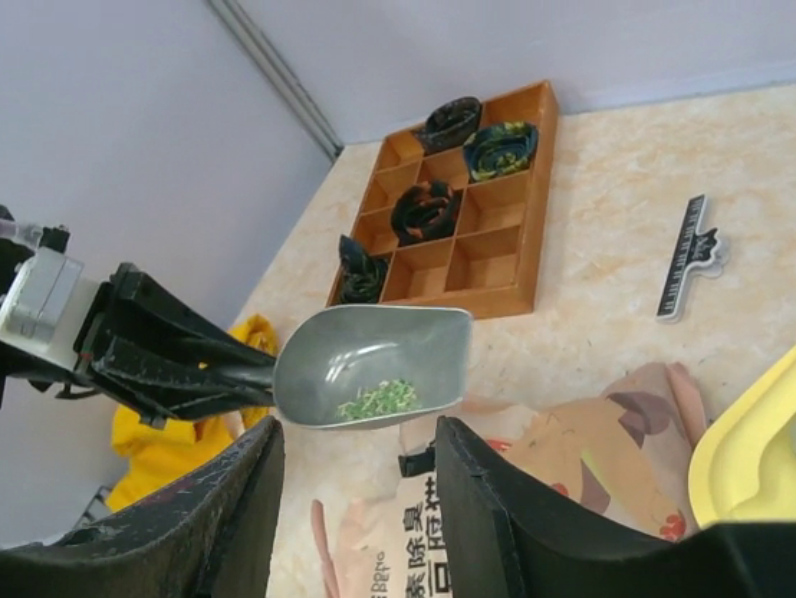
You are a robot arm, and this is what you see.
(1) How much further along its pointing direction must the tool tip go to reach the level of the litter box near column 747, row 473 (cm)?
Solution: 7.4 centimetres
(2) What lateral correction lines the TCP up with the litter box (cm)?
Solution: Right by 22.2 centimetres
